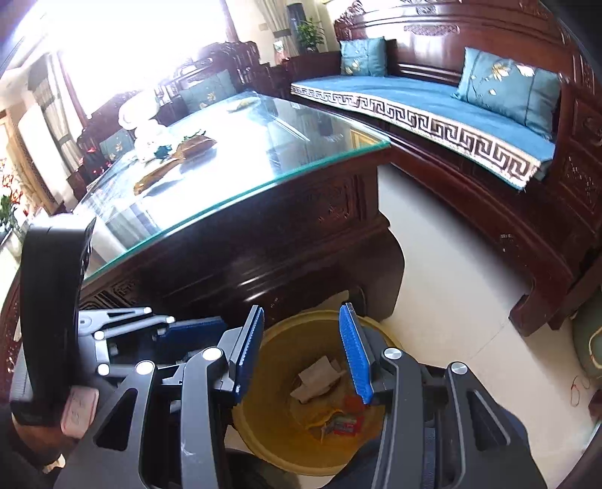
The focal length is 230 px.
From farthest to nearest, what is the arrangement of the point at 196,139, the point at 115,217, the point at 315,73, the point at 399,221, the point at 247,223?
the point at 315,73
the point at 399,221
the point at 196,139
the point at 115,217
the point at 247,223

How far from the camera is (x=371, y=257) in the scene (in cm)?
38.1

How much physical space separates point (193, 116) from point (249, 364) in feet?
4.257

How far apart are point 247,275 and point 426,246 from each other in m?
0.668

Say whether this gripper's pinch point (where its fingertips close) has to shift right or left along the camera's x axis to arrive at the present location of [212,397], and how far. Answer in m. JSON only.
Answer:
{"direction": "left", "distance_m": 0.027}

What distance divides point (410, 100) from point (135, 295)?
3.188 feet

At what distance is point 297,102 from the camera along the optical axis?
1.501m

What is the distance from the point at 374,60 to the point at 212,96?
151.8cm

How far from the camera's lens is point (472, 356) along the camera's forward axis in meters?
0.461

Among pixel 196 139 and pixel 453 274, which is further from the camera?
pixel 453 274

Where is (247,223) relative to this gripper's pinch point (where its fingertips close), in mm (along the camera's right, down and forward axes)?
(-66, -73, 154)

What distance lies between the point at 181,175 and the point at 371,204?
1.047 feet

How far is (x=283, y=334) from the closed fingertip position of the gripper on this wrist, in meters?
0.291

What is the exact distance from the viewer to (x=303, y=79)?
1446 mm

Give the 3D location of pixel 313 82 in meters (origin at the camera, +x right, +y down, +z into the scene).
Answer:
(0.098, -1.189, 1.289)

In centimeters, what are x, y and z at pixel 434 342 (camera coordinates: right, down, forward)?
(37.2, 24.8, 52.8)

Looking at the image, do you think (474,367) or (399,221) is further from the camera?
(399,221)

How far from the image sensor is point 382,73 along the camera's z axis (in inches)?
43.58

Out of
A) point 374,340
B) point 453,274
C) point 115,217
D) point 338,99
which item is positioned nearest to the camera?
point 374,340

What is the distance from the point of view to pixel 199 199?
0.260 metres

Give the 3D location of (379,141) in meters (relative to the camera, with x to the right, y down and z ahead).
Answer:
(0.101, -0.142, 0.258)

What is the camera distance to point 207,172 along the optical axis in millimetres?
315

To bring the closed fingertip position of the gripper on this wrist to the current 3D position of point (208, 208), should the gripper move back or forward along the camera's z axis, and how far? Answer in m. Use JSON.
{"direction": "forward", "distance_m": 0.113}

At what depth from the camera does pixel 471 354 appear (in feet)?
1.519

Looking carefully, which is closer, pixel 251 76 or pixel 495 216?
pixel 495 216

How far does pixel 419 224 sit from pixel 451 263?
214 mm

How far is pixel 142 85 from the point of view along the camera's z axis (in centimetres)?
149.6
